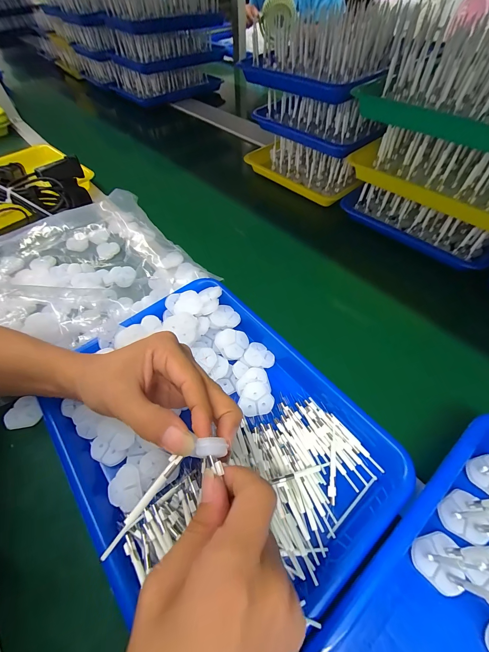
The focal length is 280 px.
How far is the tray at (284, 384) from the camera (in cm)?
26.7
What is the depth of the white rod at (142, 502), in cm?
16.2
